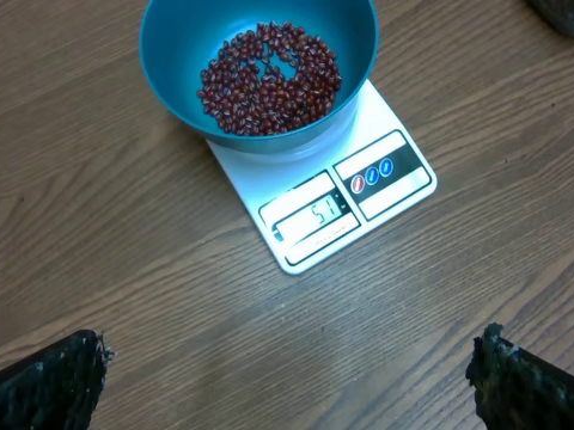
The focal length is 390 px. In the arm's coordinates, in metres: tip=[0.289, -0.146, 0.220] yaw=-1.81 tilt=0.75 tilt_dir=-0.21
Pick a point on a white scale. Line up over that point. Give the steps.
White scale: at (322, 191)
Where the gripper would land: (298, 339)
Gap right in the image ≈ 0.018 m
Gap up in the image ≈ 0.119 m
Image right, in the arm's axes = (cos(yaw), sin(yaw)) = (cos(-1.81), sin(-1.81)) = (-0.237, -0.972)
Image up, in the arm's axes = (-sin(yaw), cos(yaw)) = (0.972, -0.237)
Move = gap right × image right + gap up × image up = 0.018 × (-0.237, -0.972) + 0.119 × (0.972, -0.237) = (0.111, -0.046) m
Target = tip + move = (0.289, -0.146) + (0.111, -0.046) = (0.400, -0.192) m
Distance to move = √(0.111² + (-0.046)²) = 0.120 m
Lined up before the move (within 0.02 m)? 0.120 ≥ 0.02, so no
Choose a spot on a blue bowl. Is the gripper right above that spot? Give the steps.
Blue bowl: at (187, 28)
Where the gripper would land: (298, 339)
Gap right in the image ≈ -0.091 m
Gap up in the image ≈ 0.239 m
Image right, in the arm's axes = (cos(yaw), sin(yaw)) = (cos(-1.81), sin(-1.81)) = (-0.237, -0.972)
Image up, in the arm's axes = (-sin(yaw), cos(yaw)) = (0.972, -0.237)
Move = gap right × image right + gap up × image up = -0.091 × (-0.237, -0.972) + 0.239 × (0.972, -0.237) = (0.254, 0.032) m
Target = tip + move = (0.289, -0.146) + (0.254, 0.032) = (0.543, -0.114) m
Distance to move = √(0.254² + 0.032²) = 0.256 m
Lined up (within 0.02 m)? 0.256 ≥ 0.02, so no
